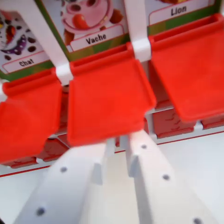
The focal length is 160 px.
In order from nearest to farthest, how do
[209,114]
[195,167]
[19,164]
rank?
[209,114]
[19,164]
[195,167]

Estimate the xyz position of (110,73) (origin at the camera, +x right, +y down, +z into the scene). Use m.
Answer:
(-0.001, -0.015, 0.063)

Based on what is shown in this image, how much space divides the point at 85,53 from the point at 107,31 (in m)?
0.013

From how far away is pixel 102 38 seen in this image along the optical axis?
0.063 meters

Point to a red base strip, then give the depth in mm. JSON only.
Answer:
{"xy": [174, 126], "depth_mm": 99}

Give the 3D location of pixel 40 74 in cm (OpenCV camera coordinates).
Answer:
(-3.0, -1.6, 6.7)

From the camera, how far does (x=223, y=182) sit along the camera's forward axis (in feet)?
0.468

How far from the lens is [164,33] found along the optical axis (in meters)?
0.063

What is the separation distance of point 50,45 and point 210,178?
0.157 m

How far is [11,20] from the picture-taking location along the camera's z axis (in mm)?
52

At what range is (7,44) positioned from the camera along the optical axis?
5.8 cm

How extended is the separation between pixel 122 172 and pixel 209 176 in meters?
0.073

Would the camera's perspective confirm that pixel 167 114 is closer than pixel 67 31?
No

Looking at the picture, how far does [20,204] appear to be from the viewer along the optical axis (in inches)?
6.50

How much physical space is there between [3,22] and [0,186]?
0.575 feet

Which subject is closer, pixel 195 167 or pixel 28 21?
pixel 28 21

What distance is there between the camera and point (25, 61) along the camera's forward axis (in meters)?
0.065

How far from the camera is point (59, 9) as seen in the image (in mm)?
52
